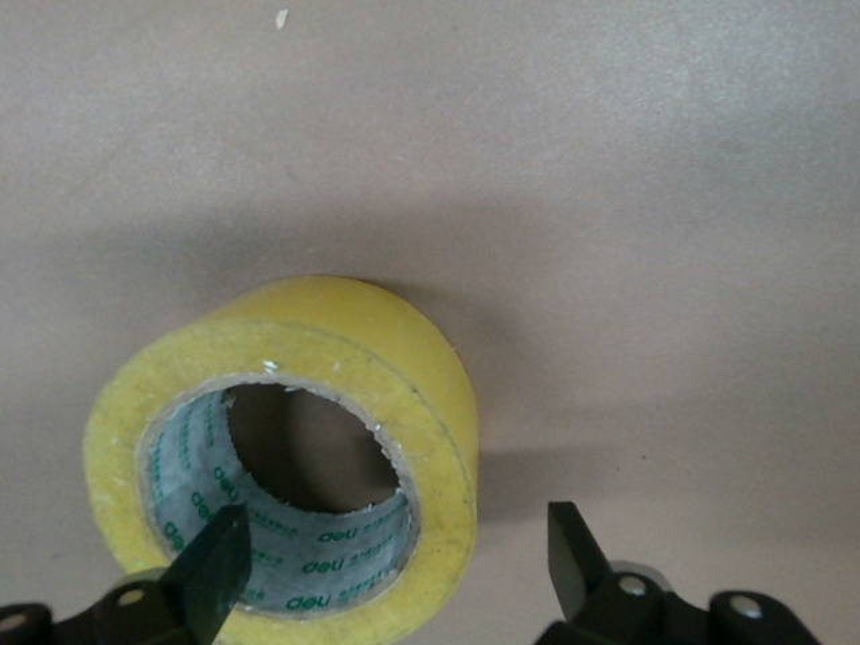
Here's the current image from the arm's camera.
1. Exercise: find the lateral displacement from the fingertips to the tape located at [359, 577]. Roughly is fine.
My estimate is 1 centimeter to the left.
